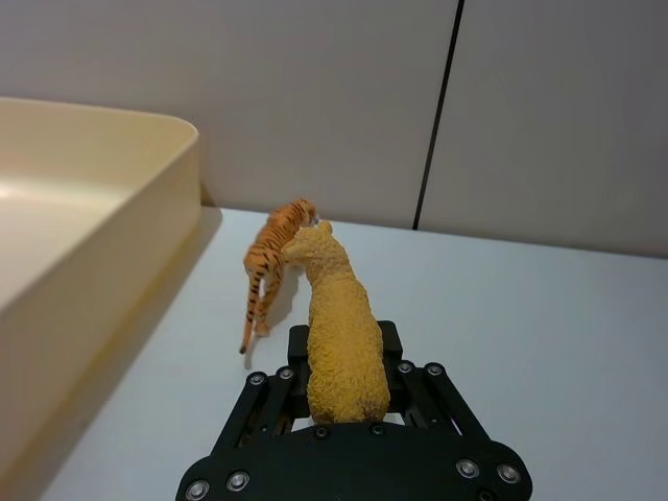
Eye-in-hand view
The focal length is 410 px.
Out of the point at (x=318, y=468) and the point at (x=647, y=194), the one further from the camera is the point at (x=647, y=194).
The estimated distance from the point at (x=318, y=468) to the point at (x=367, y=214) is 30.9 cm.
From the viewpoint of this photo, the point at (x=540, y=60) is 31.0 cm away.
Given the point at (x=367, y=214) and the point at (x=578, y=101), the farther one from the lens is the point at (x=367, y=214).
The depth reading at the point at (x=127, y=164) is 36.7 cm.
